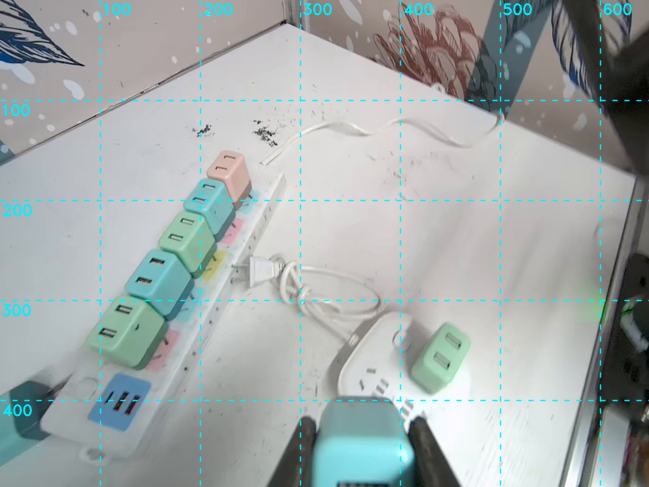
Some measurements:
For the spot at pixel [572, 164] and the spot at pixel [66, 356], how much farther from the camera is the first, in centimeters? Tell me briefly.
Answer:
Looks like 12.4 cm.
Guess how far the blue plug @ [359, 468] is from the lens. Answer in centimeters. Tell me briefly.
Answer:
It's about 7.5 cm away.
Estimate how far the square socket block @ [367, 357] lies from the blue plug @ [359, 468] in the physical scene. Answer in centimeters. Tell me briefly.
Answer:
Best guess: 20.9 cm.
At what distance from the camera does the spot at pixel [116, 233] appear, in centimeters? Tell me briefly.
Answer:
I'd estimate 40.1 cm.
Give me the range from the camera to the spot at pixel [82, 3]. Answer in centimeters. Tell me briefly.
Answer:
It's 49.4 cm away.
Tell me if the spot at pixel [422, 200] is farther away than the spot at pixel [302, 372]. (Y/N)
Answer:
Y.
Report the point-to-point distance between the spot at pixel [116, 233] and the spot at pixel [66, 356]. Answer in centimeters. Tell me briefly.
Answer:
Best guess: 13.3 cm.
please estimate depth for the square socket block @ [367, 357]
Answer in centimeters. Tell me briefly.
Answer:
That's 27.7 cm.
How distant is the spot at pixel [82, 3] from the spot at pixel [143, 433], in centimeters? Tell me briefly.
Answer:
Straight line: 54.5 cm.
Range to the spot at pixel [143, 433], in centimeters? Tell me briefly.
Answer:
Somewhere near 25.6 cm.
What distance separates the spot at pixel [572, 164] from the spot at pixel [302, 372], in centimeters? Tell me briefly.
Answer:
My estimate is 48.0 cm.
